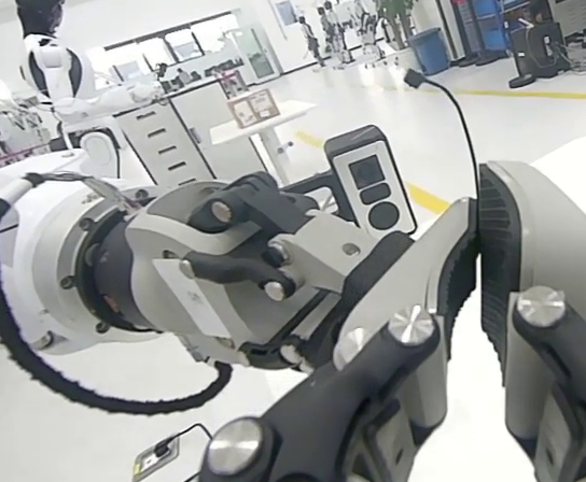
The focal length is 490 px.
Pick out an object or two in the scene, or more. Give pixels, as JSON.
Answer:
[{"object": "strap", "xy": [470, 141]}]

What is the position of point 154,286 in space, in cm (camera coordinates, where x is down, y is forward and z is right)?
(1.7, 23.5, -5.0)

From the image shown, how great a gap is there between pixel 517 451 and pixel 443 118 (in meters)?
3.57

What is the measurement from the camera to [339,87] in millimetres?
5618

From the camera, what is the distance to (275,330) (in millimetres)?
206

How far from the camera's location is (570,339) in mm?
68

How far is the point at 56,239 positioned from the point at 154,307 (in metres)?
0.06

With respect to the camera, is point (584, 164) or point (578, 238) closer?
point (578, 238)

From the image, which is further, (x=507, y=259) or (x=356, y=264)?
(x=356, y=264)

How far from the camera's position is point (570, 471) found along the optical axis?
0.220 ft

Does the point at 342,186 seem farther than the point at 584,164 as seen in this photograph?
No

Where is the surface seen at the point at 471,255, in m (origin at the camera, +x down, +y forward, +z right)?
(0.004, 0.106, 0.040)

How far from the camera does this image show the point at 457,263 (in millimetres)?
101

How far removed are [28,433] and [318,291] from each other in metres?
2.36

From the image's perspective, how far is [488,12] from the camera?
4.11 m

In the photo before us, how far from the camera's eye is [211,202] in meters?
0.20

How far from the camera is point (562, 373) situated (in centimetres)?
6.7

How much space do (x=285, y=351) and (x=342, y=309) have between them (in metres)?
0.03
